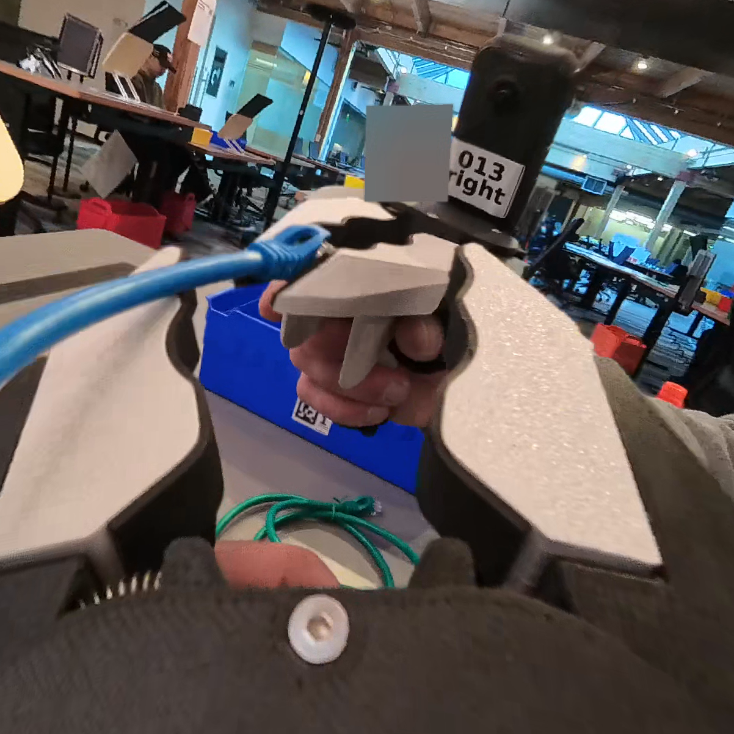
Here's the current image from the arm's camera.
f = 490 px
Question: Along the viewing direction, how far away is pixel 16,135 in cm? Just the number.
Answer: 202.9

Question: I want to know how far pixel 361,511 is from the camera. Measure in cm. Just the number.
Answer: 43.5

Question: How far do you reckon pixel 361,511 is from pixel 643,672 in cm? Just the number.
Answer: 39.0

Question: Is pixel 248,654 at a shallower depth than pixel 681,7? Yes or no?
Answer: yes

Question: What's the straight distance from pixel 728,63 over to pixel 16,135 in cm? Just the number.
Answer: 469.9

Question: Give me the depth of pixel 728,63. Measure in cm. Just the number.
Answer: 352.7

